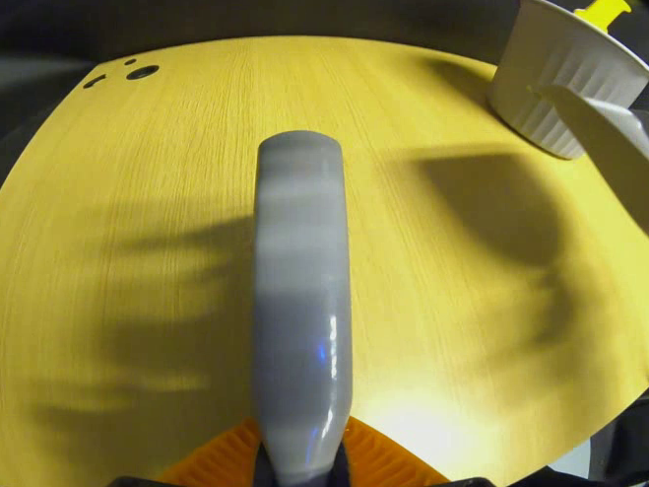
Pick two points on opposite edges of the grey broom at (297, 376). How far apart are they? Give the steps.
Real size ≈ 3.4 cm
Edges: (252, 376), (352, 376)
Size in the image = 352 - 252 = 100 px
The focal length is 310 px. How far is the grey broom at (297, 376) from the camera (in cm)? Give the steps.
Distance from the camera = focal length · real size / size in the image = 310 · 3.4 / 100 = 10.5 cm
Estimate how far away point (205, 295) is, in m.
0.20
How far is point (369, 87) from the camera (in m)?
0.32
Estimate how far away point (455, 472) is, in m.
0.15
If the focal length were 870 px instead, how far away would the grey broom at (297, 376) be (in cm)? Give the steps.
Distance from the camera = focal length · real size / size in the image = 870 · 3.4 / 100 = 29.6 cm
